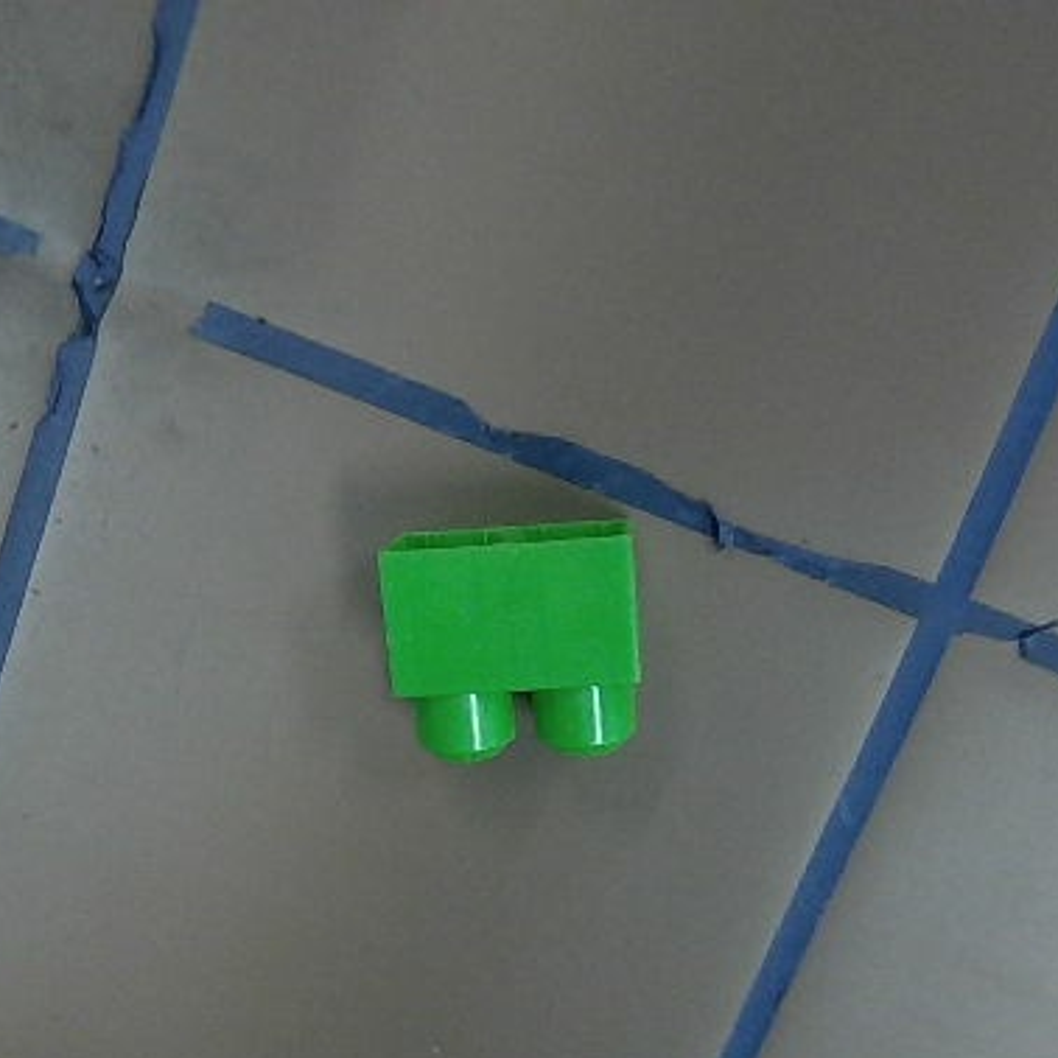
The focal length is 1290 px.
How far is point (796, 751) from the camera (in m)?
0.353
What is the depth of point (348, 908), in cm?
37.2
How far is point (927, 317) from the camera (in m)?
0.327
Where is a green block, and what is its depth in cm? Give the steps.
Location: (496, 614)
Edge pixels: (390, 650), (636, 635)
Size in pixels = sqrt((636 - 390)^2 + (650 - 635)^2) = 246 px
Actual size: about 6.1 cm
Depth = focal length * actual size / size in pixels = 1290 * 6.1 / 246 = 32.0 cm
